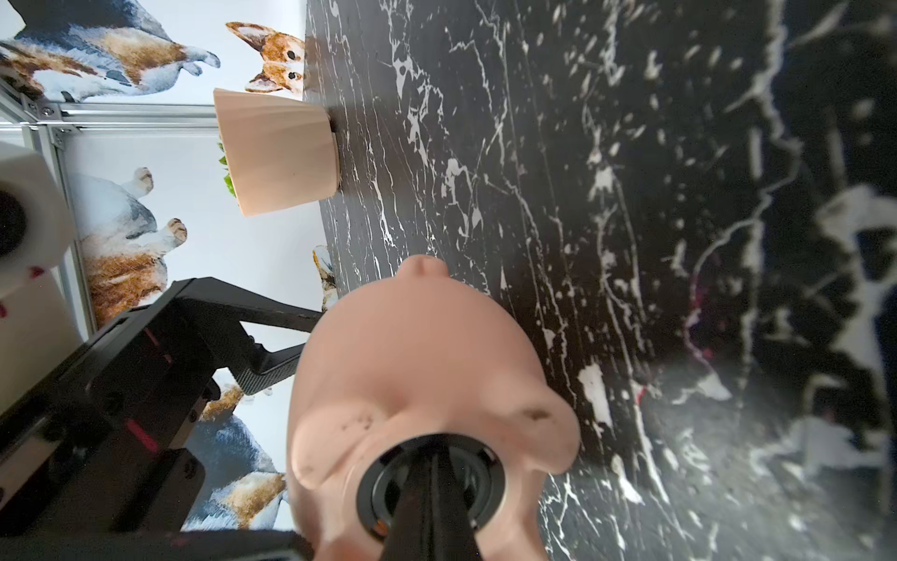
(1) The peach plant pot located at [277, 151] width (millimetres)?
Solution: roughly 119 mm
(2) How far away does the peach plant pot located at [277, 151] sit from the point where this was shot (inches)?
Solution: The peach plant pot located at [277, 151] sits about 13.8 in away.
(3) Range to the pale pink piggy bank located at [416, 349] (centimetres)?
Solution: I'd estimate 8.3 cm.
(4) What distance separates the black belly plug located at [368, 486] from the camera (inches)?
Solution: The depth is 3.2 in.
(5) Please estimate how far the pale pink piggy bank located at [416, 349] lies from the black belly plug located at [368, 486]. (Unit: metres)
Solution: Approximately 0.036 m.
